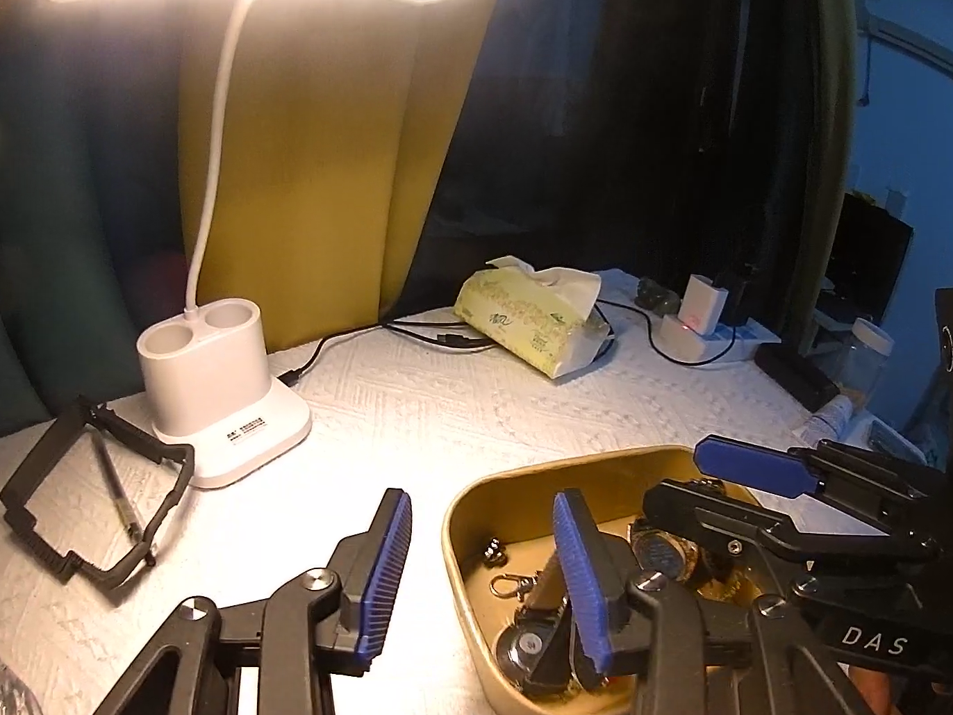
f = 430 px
Operator: A hand sweeping in sideways from the right side of the frame would come level with which one first, the tissue pack at (540, 315) or the white desk lamp at (215, 397)?
Robot: The tissue pack
Operator: If the tissue pack at (540, 315) should be pushed away from the white desk lamp at (215, 397), do the fingers go on its right or left side in the camera image?
Robot: Left
Operator: If you set aside whichever of the white desk lamp at (215, 397) and the tissue pack at (540, 315) is farther from the camera, is the white desk lamp at (215, 397) what remains?
Robot: Yes
Operator: Suppose we store range-from-camera for the tissue pack at (540, 315) and the white desk lamp at (215, 397). Which gets the minimum of the two ranges, the white desk lamp at (215, 397) or the tissue pack at (540, 315)?
Robot: The white desk lamp
